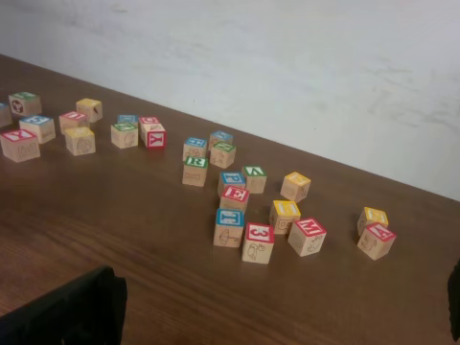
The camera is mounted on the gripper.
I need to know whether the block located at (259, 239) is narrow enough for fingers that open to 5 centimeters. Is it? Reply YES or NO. YES.
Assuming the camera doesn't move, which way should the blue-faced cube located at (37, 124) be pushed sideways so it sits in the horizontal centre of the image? Right.
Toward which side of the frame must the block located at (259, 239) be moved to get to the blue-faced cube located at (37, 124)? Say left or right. Left.
